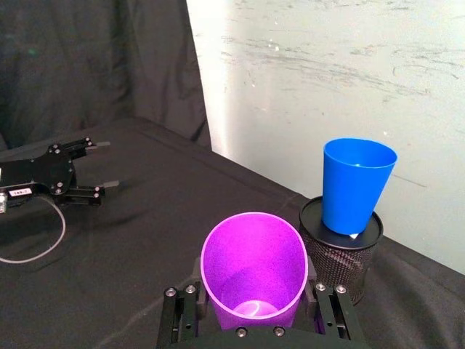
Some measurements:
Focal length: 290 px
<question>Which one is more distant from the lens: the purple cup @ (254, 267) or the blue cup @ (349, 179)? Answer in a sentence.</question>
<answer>The blue cup is farther.</answer>
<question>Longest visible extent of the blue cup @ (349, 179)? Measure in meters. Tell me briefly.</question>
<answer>Approximately 0.092 meters.</answer>
